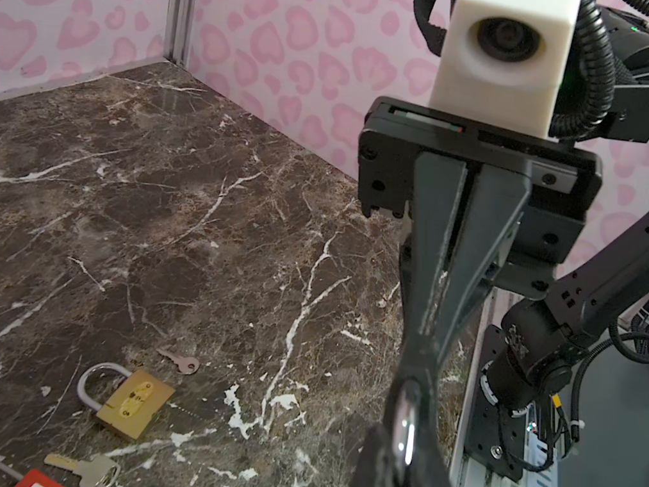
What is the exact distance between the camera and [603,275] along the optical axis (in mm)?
406

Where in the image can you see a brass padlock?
(135, 404)

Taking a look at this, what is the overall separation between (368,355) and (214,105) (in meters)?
0.510

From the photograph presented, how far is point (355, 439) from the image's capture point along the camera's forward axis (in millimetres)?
461

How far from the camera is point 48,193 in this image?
0.556 meters

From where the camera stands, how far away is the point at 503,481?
0.470 m

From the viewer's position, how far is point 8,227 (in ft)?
1.677

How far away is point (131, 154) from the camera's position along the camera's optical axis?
64.4 cm

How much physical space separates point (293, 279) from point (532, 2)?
498 mm

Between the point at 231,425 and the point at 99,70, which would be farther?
the point at 99,70

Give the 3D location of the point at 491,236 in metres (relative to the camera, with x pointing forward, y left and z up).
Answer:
(0.145, -0.059, 0.002)

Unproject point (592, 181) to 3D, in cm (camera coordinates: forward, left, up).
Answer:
(15.5, -10.7, 2.3)

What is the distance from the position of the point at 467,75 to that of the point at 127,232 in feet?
1.640

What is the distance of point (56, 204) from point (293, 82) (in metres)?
0.451

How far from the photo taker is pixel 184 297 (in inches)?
20.28

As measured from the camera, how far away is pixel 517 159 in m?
0.156

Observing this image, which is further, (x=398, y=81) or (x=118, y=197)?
(x=398, y=81)

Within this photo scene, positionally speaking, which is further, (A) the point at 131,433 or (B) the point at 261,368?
(B) the point at 261,368
